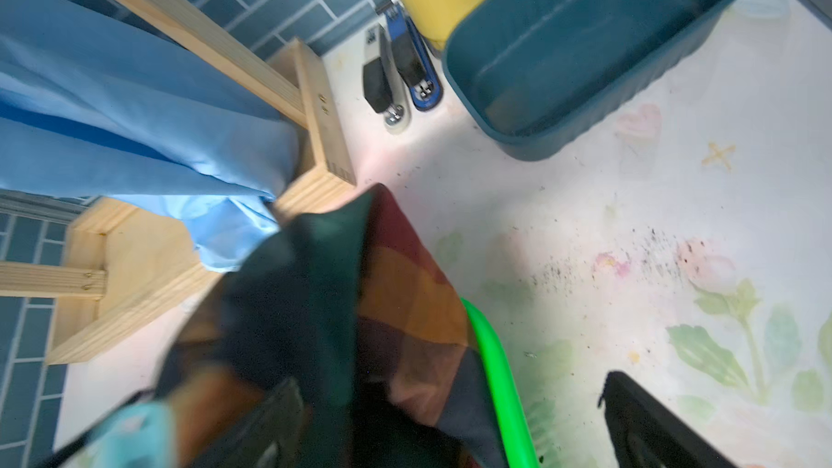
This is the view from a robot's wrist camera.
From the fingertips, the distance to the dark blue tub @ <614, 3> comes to 0.398 metres.
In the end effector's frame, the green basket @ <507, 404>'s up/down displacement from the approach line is 0.089 metres down.
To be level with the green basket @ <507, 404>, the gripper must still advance 0.054 metres.
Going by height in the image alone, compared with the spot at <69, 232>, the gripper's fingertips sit lower.
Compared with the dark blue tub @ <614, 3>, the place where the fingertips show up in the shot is lower.
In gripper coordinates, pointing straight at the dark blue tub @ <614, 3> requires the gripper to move up.
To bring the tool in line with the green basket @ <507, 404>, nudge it right.
